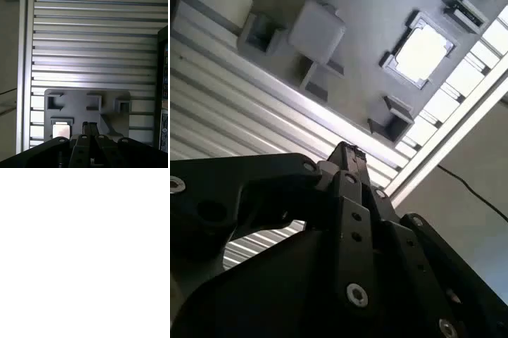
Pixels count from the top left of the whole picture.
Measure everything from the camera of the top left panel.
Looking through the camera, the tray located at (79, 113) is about 35 centimetres away.
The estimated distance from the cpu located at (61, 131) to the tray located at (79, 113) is 6 centimetres.
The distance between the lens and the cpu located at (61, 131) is 34 centimetres.
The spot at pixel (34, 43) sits 35 centimetres from the camera.
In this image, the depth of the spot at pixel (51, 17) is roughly 35 centimetres.
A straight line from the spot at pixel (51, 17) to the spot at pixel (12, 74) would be 98 centimetres long.
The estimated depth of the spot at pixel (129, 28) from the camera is 36 centimetres.
